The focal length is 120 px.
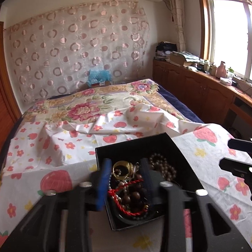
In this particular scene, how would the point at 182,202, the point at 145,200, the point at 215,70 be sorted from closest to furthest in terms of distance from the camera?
the point at 182,202 → the point at 145,200 → the point at 215,70

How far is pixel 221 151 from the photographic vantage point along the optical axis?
0.230 meters

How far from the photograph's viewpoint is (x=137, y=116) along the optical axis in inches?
30.01

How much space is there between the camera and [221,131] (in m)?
0.289

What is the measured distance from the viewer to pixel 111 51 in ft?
5.284

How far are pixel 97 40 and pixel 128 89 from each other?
1.049m

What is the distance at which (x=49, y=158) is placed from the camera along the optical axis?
1.573ft

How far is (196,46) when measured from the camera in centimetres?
131.8

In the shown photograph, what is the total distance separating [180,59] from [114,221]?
1.761 metres

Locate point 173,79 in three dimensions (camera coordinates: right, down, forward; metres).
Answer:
(0.700, -0.692, 1.586)

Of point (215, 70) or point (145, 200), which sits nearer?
point (145, 200)

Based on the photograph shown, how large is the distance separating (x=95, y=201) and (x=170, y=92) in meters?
1.896

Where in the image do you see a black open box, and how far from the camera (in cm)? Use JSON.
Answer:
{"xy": [136, 143], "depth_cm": 19.6}

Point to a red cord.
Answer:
[124,202]

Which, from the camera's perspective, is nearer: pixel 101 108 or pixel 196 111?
pixel 101 108

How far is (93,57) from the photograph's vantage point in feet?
5.232

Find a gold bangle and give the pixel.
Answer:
(122, 168)

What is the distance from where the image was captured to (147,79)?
4.227 feet

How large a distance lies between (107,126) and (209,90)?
3.826 ft

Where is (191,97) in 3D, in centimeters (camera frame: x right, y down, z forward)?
(83.7, -37.8, 135.7)
